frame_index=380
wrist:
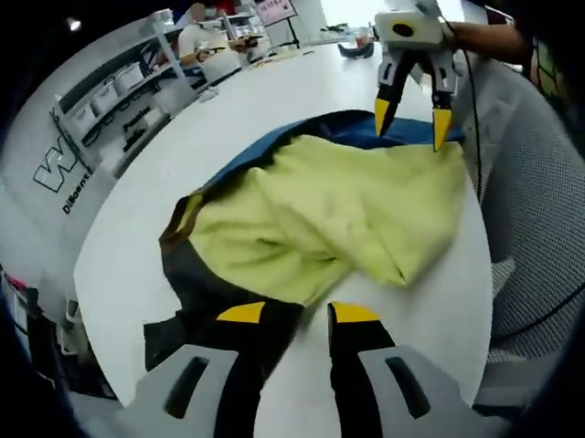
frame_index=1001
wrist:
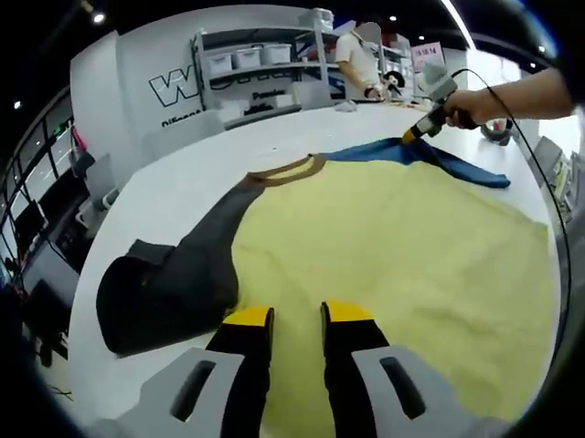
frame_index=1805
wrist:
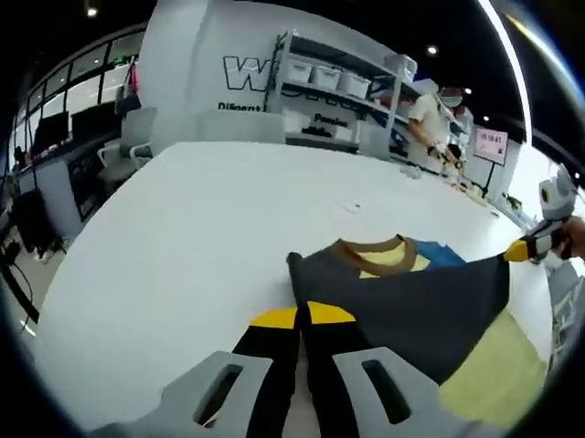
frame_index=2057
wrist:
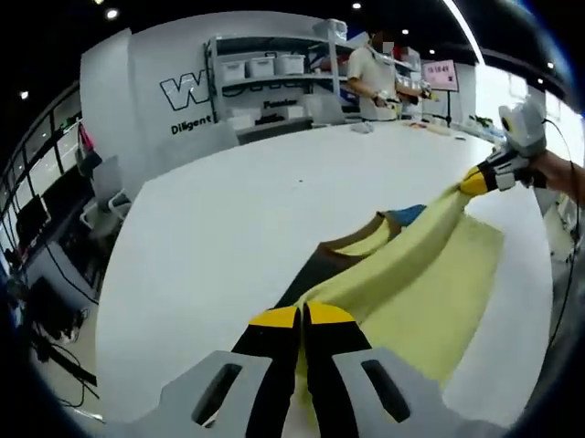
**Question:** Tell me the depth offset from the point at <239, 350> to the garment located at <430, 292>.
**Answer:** The garment located at <430, 292> sits 93 millimeters further back.

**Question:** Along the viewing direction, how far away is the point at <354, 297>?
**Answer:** Roughly 135 millimeters from the viewpoint.

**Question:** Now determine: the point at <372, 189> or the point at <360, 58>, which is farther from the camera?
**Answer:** My answer is the point at <360, 58>.

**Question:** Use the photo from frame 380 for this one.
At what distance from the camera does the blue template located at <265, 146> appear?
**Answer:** Looks like 257 millimeters.

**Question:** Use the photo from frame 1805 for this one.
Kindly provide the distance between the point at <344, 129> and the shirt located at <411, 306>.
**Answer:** That's roughly 2321 millimeters.

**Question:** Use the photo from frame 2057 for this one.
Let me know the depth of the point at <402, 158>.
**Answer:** About 525 millimeters from the camera.

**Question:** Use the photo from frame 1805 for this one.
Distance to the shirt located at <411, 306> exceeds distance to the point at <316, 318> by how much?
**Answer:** Looks like 60 millimeters.

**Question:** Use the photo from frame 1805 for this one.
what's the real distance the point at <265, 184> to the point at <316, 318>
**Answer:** Somewhere around 316 millimeters.

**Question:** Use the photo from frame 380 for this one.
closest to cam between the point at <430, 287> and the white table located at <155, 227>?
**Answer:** The point at <430, 287>, it seems.

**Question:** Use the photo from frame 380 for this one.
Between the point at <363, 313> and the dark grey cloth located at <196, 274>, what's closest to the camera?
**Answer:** The point at <363, 313> is the nearer one.

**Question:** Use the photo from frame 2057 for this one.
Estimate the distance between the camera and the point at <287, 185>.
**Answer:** It's 423 millimeters away.

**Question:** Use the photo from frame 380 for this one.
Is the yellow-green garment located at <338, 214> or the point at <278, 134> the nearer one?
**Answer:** That's the yellow-green garment located at <338, 214>.

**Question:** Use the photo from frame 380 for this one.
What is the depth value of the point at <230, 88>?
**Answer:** It's about 768 millimeters away.

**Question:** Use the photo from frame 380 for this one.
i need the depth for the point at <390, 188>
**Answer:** It's about 187 millimeters away.

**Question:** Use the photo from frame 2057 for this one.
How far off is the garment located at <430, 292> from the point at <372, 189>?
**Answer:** It comes to 254 millimeters.

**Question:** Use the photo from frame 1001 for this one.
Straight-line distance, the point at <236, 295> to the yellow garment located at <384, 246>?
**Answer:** It's about 123 millimeters.

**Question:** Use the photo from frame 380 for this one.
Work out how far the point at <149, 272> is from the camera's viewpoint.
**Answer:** Approximately 223 millimeters.

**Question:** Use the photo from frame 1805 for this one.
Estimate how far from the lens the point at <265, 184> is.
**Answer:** 374 millimeters from the camera.

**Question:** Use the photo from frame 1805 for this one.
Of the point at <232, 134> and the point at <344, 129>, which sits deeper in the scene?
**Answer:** The point at <344, 129>, by depth.

